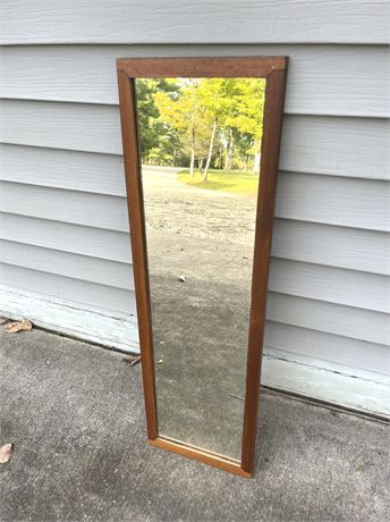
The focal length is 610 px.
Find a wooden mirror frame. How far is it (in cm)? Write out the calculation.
Position in the image: (260, 244)
Edge pixels: (202, 60), (209, 462)
Apparent span = √((209 - 202)² + (462 - 60)²) = 402 px
True span ≈ 93.7 cm
Depth = focal length · true span / apparent span = 610 · 93.7 / 402 = 142.2 cm
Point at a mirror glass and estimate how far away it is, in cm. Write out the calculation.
Position in the image: (201, 249)
Edge pixels: (201, 78), (201, 446)
Apparent span = 446 - 78 = 368 px
True span ≈ 93.1 cm
Depth = focal length · true span / apparent span = 610 · 93.1 / 368 = 154.3 cm
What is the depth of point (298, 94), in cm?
150.8
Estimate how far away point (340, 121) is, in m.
1.51
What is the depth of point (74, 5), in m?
1.62
